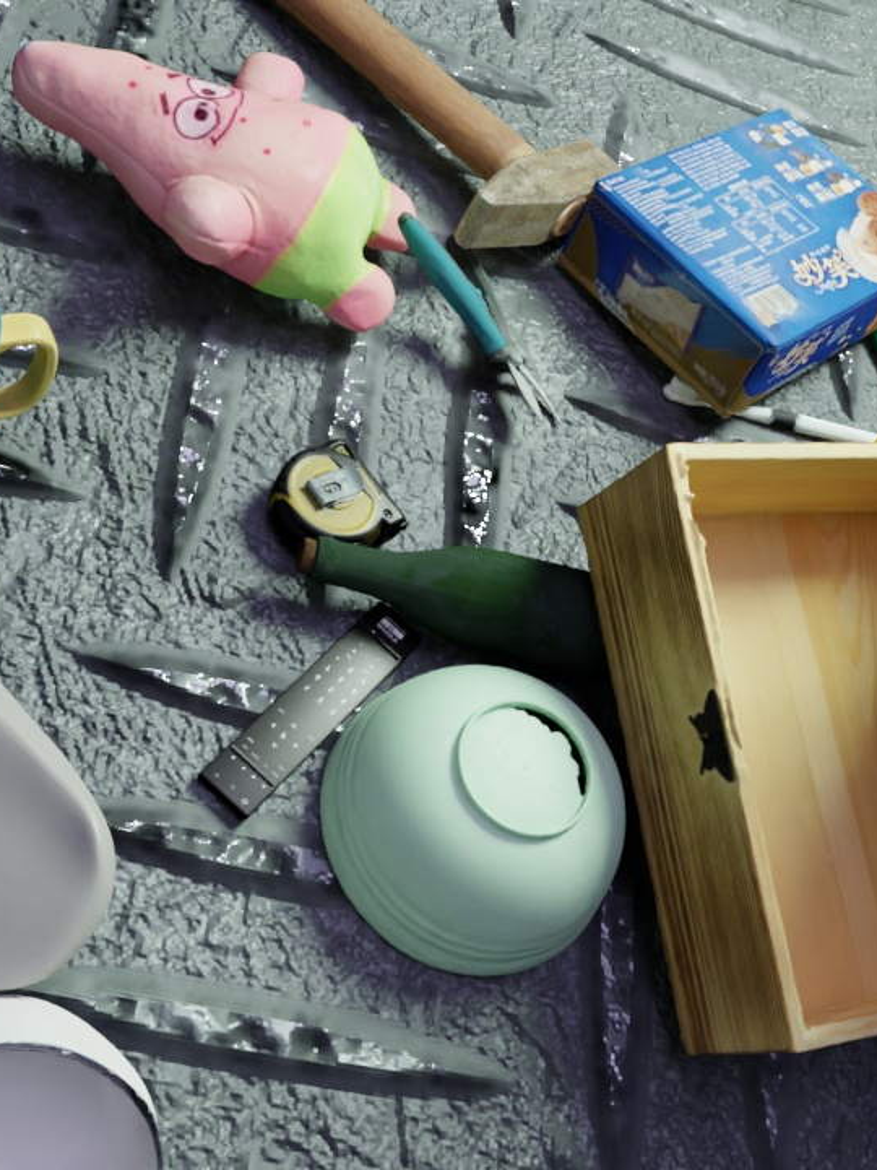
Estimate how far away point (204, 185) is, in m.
0.76
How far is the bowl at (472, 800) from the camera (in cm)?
69.4
